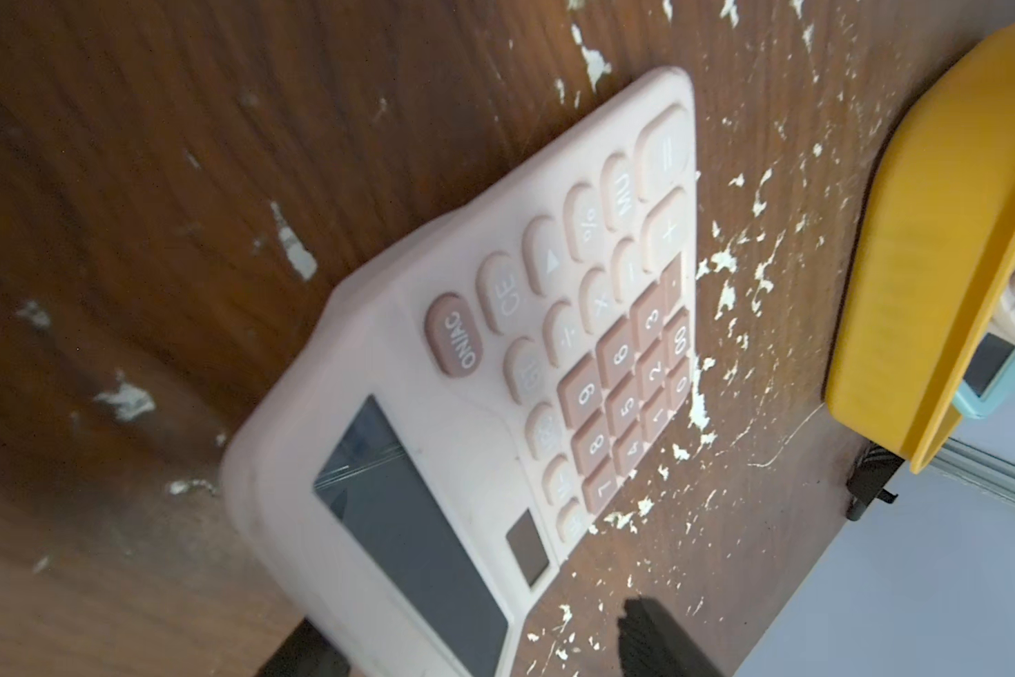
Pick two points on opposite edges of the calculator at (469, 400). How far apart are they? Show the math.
True span ≈ 13.7 cm
Opposite edges: (330, 640), (664, 68)
Span in pixels = √((664 − 330)² + (640 − 68)²) = 662 px
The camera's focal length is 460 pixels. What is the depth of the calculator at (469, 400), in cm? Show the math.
Distance from the camera = focal length × true span / span in pixels = 460 × 13.7 / 662 = 9.5 cm
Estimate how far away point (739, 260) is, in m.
0.197
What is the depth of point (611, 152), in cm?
10.8
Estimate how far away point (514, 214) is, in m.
0.095
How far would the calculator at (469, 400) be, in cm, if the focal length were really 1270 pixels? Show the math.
Distance from the camera = focal length × true span / span in pixels = 1270 × 13.7 / 662 = 26.3 cm
